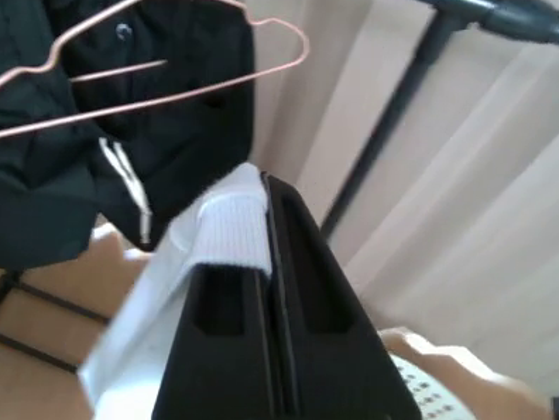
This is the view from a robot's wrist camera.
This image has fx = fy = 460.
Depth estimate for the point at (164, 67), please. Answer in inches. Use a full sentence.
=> The distance between the lens and the point at (164, 67) is 23.4 in.
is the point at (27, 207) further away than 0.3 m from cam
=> Yes
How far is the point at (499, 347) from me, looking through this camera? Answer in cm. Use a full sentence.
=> The point at (499, 347) lies at roughly 147.9 cm from the camera.
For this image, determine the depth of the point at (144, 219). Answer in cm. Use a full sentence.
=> The distance between the lens and the point at (144, 219) is 70.9 cm.
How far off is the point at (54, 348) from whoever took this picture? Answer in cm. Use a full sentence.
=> From the viewpoint of this photo, the point at (54, 348) is 125.6 cm away.
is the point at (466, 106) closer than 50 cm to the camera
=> No
